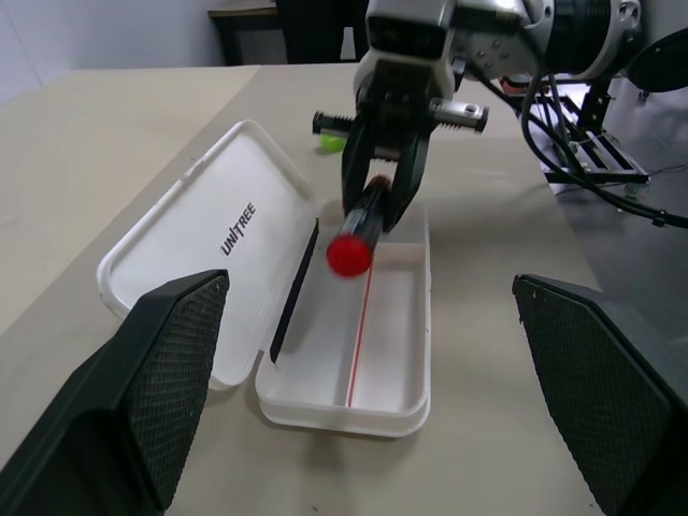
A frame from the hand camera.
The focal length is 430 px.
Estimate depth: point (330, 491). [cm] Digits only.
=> 18.5
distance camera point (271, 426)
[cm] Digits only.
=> 21.3
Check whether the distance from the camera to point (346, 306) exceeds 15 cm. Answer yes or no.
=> yes
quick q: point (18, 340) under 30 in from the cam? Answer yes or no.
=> yes
